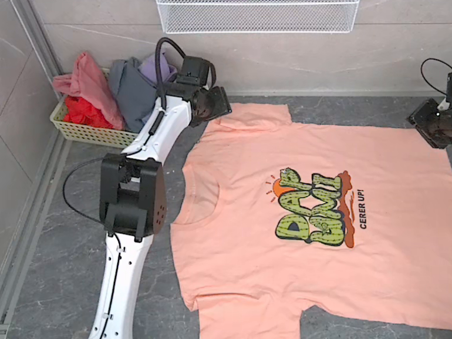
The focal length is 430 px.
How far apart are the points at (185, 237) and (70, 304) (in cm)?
26.0
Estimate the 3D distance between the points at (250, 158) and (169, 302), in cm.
39.5
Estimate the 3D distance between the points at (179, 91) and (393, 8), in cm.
58.4
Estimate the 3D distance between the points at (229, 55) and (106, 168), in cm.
58.4
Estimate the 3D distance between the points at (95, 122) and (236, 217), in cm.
40.8
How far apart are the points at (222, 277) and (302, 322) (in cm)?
18.4
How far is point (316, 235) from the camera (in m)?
0.950
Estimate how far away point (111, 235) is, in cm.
67.4
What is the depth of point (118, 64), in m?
1.121
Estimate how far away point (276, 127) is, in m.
1.156
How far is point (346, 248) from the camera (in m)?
0.935
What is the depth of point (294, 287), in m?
0.882
